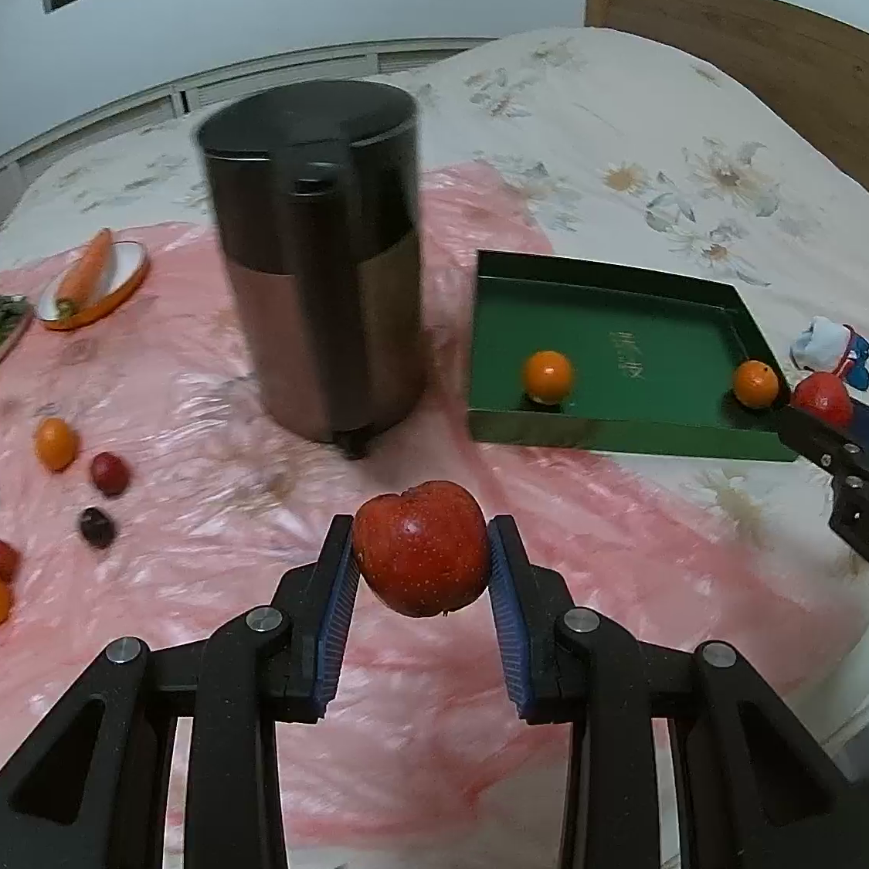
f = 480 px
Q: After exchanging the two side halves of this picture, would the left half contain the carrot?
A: no
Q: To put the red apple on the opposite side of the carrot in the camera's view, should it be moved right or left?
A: left
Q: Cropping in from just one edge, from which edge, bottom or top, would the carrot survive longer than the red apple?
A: bottom
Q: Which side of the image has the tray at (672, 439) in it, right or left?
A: right
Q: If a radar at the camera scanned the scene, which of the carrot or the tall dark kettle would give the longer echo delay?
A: the carrot
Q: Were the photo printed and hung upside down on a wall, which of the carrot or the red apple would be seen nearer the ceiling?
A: the red apple
